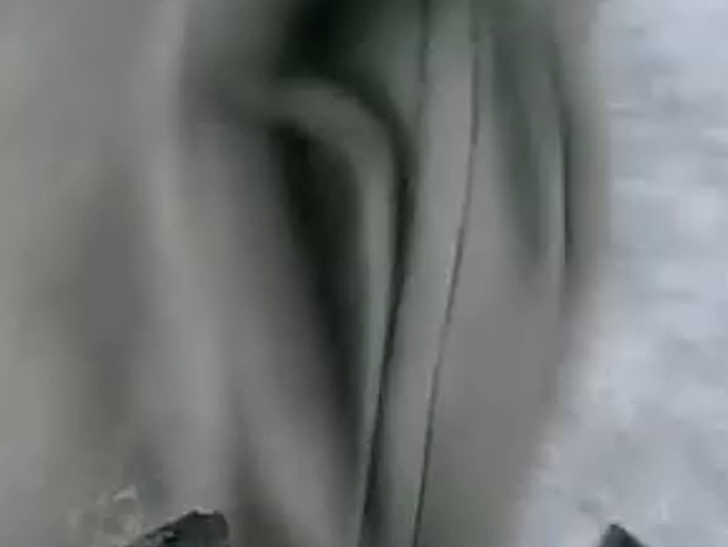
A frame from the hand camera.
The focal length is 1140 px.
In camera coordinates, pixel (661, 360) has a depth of 201 mm.
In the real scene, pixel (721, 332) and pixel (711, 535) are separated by 37 mm, point to point.
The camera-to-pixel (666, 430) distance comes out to 203 mm.
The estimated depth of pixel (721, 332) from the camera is 204 mm.
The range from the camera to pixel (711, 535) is 208 mm.
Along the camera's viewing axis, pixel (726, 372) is 205 mm out.
